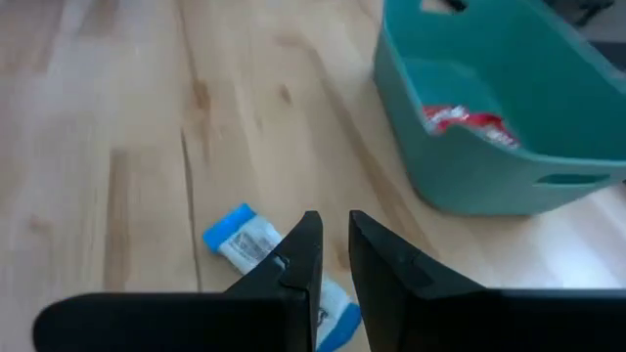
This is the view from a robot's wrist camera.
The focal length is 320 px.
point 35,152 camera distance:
192 millimeters.
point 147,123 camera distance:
221 millimeters.
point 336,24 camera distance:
355 millimeters.
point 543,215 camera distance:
239 millimeters.
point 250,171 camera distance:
214 millimeters.
